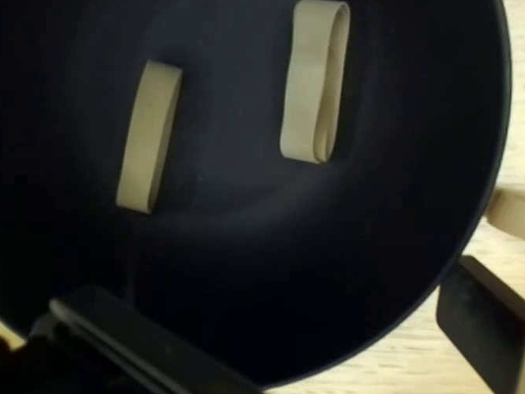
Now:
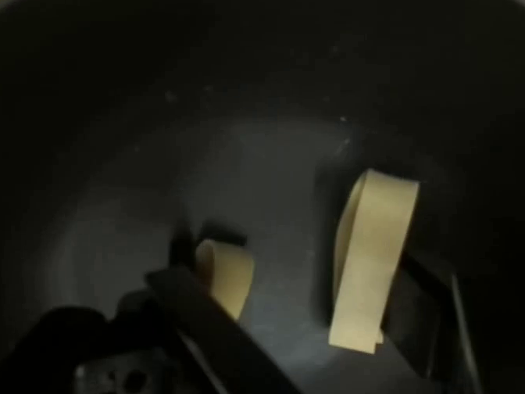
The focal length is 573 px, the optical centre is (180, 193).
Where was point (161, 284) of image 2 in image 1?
on the gripper
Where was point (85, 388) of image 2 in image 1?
on the gripper
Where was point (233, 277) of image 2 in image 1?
[155, 76]
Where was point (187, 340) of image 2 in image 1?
on the gripper
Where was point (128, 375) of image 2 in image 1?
on the gripper
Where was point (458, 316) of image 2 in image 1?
on the gripper
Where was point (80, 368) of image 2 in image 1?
on the gripper
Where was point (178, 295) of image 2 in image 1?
on the gripper
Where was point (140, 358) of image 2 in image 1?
on the gripper
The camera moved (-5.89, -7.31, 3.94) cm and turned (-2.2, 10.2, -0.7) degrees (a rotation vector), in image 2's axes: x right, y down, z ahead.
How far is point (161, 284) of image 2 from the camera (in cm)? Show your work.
Same point in image 1: it moves with the camera, so can't triangulate
Depth ≈ 12.4 cm
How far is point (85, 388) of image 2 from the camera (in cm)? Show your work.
Same point in image 1: it moves with the camera, so can't triangulate
Depth ≈ 11.3 cm
